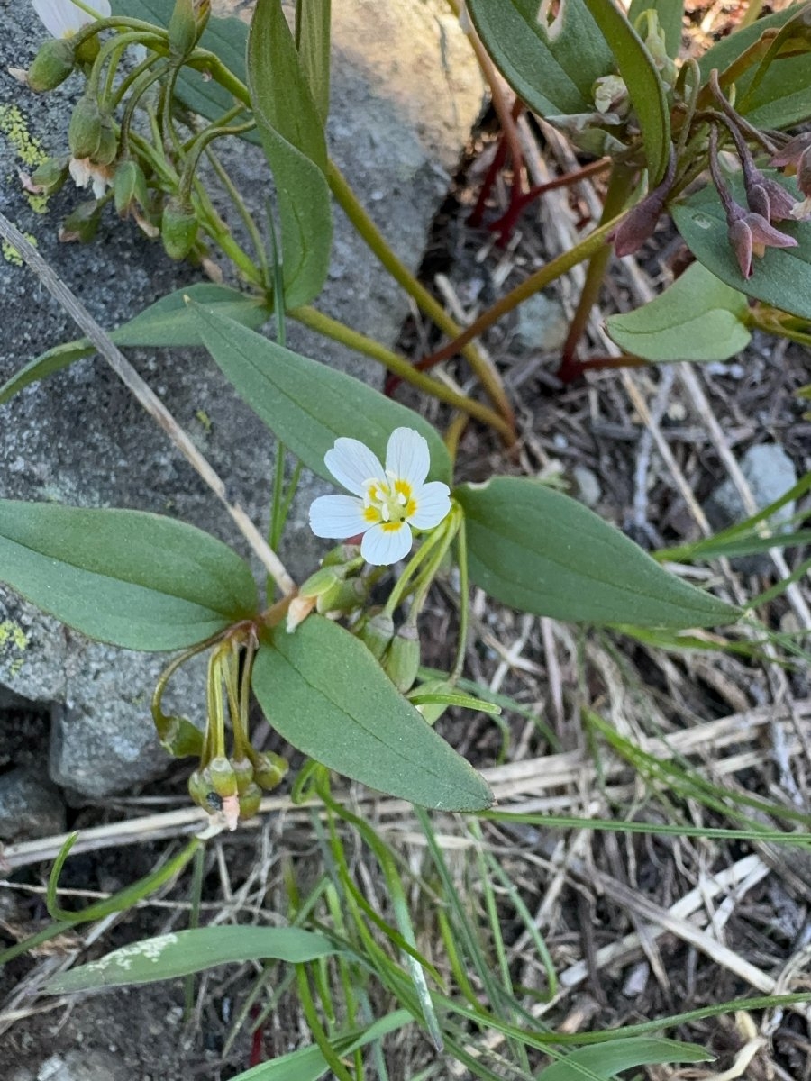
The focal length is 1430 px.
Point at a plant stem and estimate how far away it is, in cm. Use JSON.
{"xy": [417, 291], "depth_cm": 19.3}
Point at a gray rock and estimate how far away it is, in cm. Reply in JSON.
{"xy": [763, 492], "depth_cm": 22.4}
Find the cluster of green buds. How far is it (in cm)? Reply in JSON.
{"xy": [209, 744], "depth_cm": 15.5}
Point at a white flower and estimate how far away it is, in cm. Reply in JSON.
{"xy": [380, 496], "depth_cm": 15.9}
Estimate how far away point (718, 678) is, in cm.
21.6
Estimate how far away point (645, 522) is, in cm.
22.5
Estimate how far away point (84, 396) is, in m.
0.18
